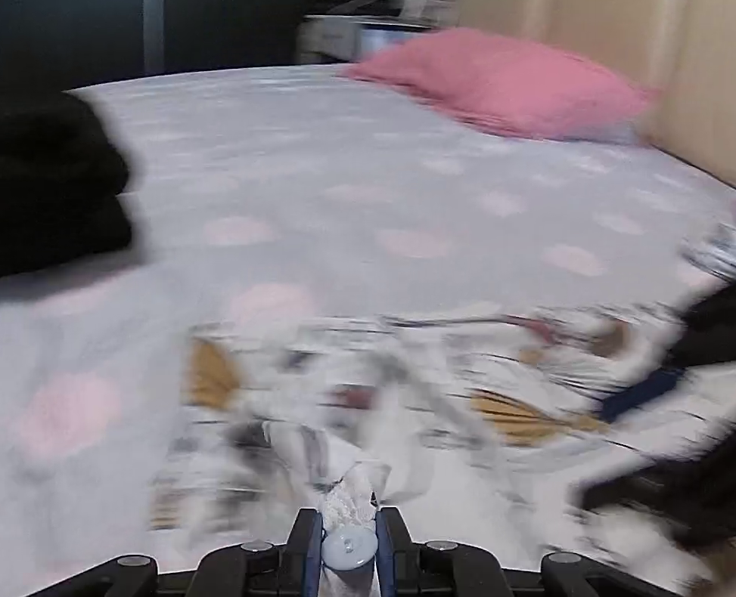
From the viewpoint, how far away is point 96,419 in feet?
1.051

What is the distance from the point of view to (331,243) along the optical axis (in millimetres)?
559

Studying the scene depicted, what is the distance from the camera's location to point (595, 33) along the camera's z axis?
1.307 m

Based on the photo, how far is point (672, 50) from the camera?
111.7 centimetres

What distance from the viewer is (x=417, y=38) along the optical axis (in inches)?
56.64

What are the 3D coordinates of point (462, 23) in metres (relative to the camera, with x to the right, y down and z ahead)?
(0.327, -0.975, 1.795)

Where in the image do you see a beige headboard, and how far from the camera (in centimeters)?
(689, 35), 105.8 centimeters

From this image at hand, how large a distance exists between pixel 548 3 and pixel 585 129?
1.958 ft

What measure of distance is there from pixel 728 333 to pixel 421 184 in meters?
0.558

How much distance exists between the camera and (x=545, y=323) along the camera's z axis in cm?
44.0

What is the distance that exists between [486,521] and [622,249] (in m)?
0.468

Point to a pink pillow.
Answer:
(501, 85)

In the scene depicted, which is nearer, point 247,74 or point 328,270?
point 328,270

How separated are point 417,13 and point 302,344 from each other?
6.490ft

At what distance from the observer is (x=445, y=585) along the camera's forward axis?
0.093 meters

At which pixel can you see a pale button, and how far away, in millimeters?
(347, 549), 130 millimeters

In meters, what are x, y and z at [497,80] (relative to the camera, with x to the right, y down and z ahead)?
(0.273, -0.474, 1.128)

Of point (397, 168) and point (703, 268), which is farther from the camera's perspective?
point (397, 168)

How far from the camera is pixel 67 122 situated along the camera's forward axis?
15.80 inches

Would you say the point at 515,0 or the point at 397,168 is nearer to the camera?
the point at 397,168
